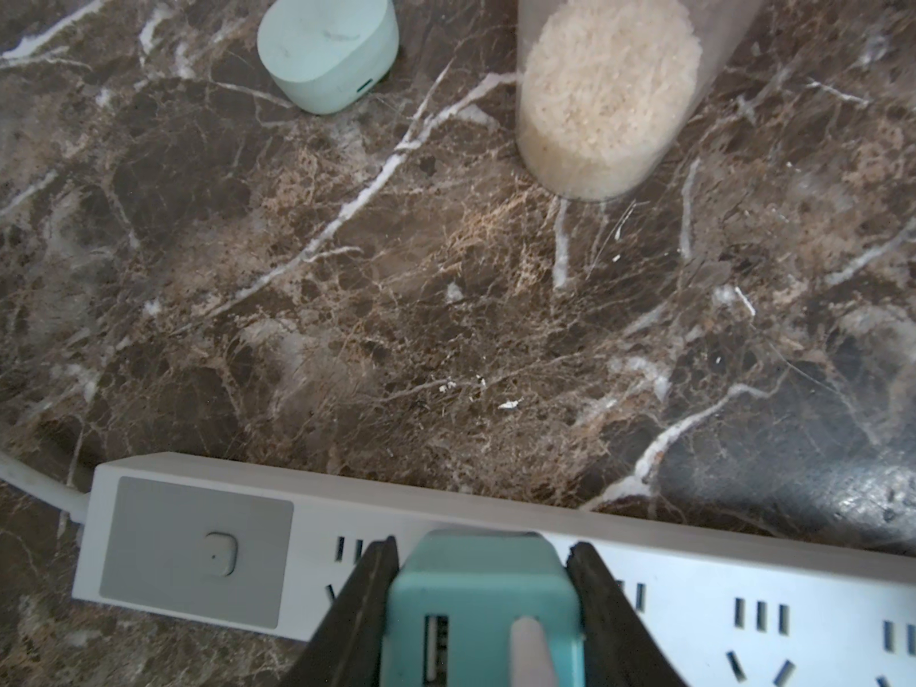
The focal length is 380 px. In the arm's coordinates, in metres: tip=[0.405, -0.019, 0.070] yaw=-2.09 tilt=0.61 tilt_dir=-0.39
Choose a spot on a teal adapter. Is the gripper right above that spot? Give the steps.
Teal adapter: at (480, 593)
Spot straight below the gripper: (480, 560)
Gap right in the picture ≈ 0.001 m
Gap up in the picture ≈ 0.002 m
Picture right, in the arm's axes = (cos(yaw), sin(yaw)) = (cos(-2.09), sin(-2.09)) = (-0.496, -0.868)
Picture up, in the arm's axes = (-sin(yaw), cos(yaw)) = (0.868, -0.496)
Move = gap right · picture right + gap up · picture up = 0.001 · (-0.496, -0.868) + 0.002 · (0.868, -0.496) = (0.001, -0.002) m
Goal = tip + move = (0.405, -0.019) + (0.001, -0.002) = (0.406, -0.021) m
Distance to move = √(0.001² + (-0.002)²) = 0.002 m
Lined up (within 0.02 m)? 0.002 < 0.02, so yes
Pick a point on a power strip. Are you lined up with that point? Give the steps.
Power strip: at (769, 576)
Spot straight below the gripper: (480, 560)
Gap right in the picture ≈ 0.085 m
Gap up in the picture ≈ -0.014 m
Picture right, in the arm's axes = (cos(yaw), sin(yaw)) = (cos(-2.09), sin(-2.09)) = (-0.496, -0.868)
Picture up, in the arm's axes = (-sin(yaw), cos(yaw)) = (0.868, -0.496)
Move = gap right · picture right + gap up · picture up = 0.085 · (-0.496, -0.868) + (-0.014) · (0.868, -0.496) = (-0.054, -0.067) m
Goal = tip + move = (0.405, -0.019) + (-0.054, -0.067) = (0.351, -0.086) m
Distance to move = √((-0.054)² + (-0.067)²) = 0.086 m
Lined up (within 0.02 m)? 0.086 ≥ 0.02, so no
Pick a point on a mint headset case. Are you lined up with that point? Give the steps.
Mint headset case: at (328, 52)
Spot straight below the gripper: (480, 560)
Gap right in the picture ≈ -0.063 m
Gap up in the picture ≈ 0.167 m
Picture right, in the arm's axes = (cos(yaw), sin(yaw)) = (cos(-2.09), sin(-2.09)) = (-0.496, -0.868)
Picture up, in the arm's axes = (-sin(yaw), cos(yaw)) = (0.868, -0.496)
Move = gap right · picture right + gap up · picture up = -0.063 · (-0.496, -0.868) + 0.167 · (0.868, -0.496) = (0.176, -0.028) m
Goal = tip + move = (0.405, -0.019) + (0.176, -0.028) = (0.581, -0.047) m
Distance to move = √(0.176² + (-0.028)²) = 0.178 m
Lined up (within 0.02 m)? 0.178 ≥ 0.02, so no
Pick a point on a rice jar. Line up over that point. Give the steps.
Rice jar: at (605, 101)
Spot straight below the gripper: (480, 560)
Gap right in the picture ≈ 0.038 m
Gap up in the picture ≈ 0.122 m
Picture right, in the arm's axes = (cos(yaw), sin(yaw)) = (cos(-2.09), sin(-2.09)) = (-0.496, -0.868)
Picture up, in the arm's axes = (-sin(yaw), cos(yaw)) = (0.868, -0.496)
Move = gap right · picture right + gap up · picture up = 0.038 · (-0.496, -0.868) + 0.122 · (0.868, -0.496) = (0.087, -0.093) m
Goal = tip + move = (0.405, -0.019) + (0.087, -0.093) = (0.492, -0.112) m
Distance to move = √(0.087² + (-0.093)²) = 0.127 m
Lined up to begin with (within 0.02 m)? 0.127 ≥ 0.02, so no
